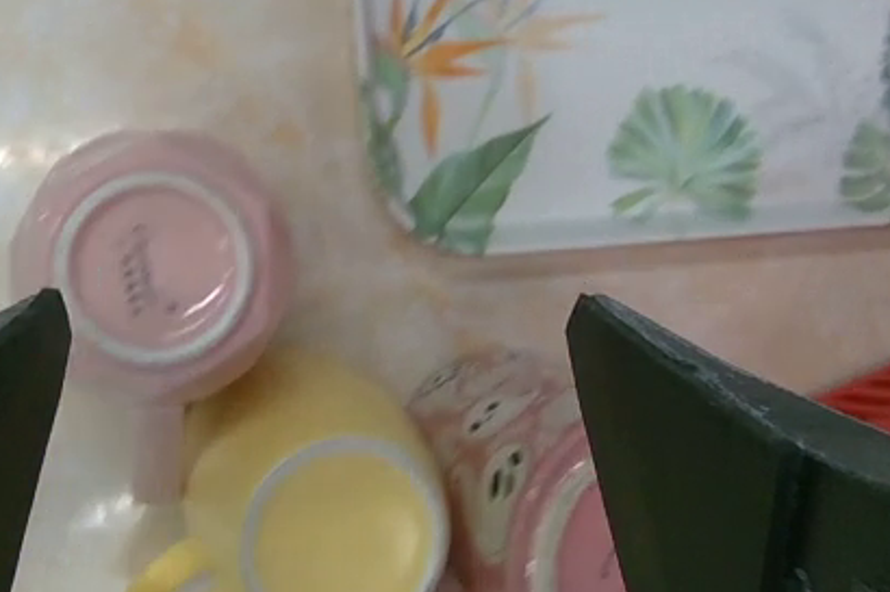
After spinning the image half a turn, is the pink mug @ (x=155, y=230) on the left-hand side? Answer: no
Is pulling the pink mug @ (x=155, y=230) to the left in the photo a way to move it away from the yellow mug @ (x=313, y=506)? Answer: yes
